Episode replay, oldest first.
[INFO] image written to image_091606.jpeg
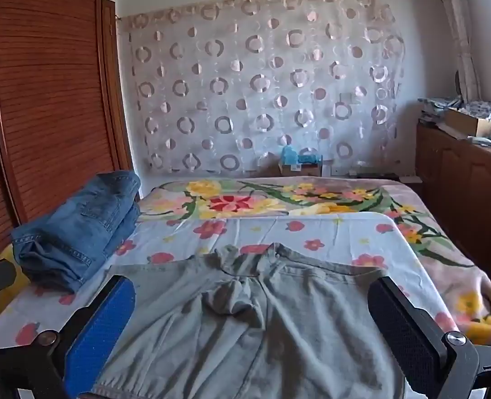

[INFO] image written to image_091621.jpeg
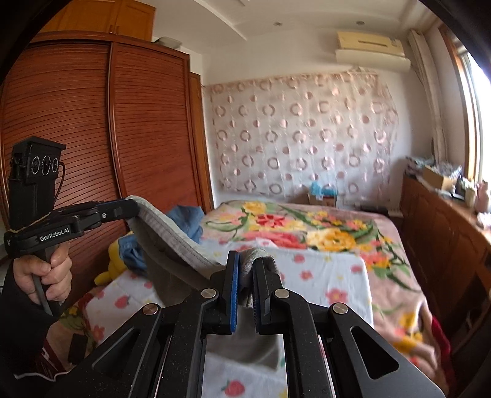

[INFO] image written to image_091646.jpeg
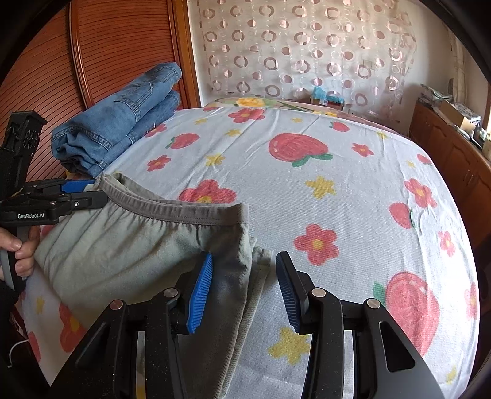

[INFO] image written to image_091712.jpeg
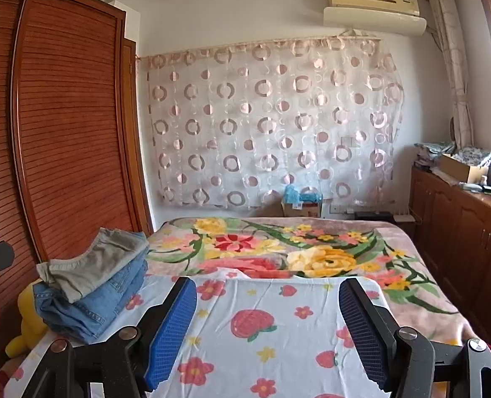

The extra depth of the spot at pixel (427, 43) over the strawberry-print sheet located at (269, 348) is 127.1 centimetres.
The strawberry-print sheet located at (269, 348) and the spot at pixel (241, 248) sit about 81.9 centimetres from each other.
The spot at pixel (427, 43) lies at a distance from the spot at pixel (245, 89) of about 165.5 centimetres.
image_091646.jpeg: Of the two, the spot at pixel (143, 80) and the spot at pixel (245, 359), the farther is the spot at pixel (143, 80).
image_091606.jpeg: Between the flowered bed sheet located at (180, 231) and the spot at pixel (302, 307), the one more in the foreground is the spot at pixel (302, 307).
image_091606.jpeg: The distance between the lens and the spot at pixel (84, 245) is 37.3 centimetres.
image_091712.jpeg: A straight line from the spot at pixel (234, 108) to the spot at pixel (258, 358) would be 203.1 centimetres long.
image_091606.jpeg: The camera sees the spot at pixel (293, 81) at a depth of 193.3 centimetres.
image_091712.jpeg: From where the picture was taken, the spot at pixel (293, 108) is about 200.6 centimetres away.
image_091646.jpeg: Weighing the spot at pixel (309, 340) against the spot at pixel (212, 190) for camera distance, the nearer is the spot at pixel (309, 340).
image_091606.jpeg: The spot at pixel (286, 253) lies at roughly 36.1 centimetres from the camera.
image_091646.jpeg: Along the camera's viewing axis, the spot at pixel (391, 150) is 21.8 centimetres out.
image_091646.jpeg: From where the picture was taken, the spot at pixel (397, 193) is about 15.8 centimetres away.
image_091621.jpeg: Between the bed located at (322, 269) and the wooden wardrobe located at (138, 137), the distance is 108.7 centimetres.
